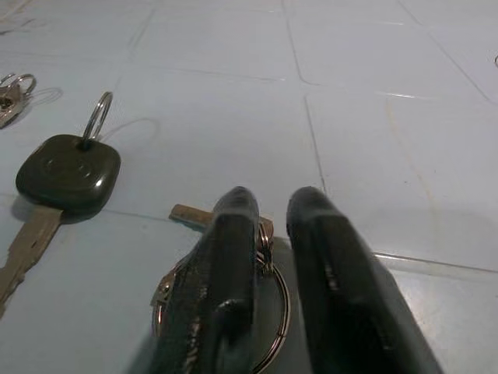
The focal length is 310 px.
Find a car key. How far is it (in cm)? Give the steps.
Position in the image: (68, 177)
Endpoints: (19, 171), (71, 219)
Size in the image = sqrt((71 - 19)^2 + (219 - 171)^2) = 71 px
Physical size: about 2.4 cm
Depth = focal length * physical size / size in the image = 310 * 2.4 / 71 = 10.5 cm
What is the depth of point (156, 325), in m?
0.09
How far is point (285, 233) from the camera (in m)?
0.12
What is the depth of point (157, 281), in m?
0.10
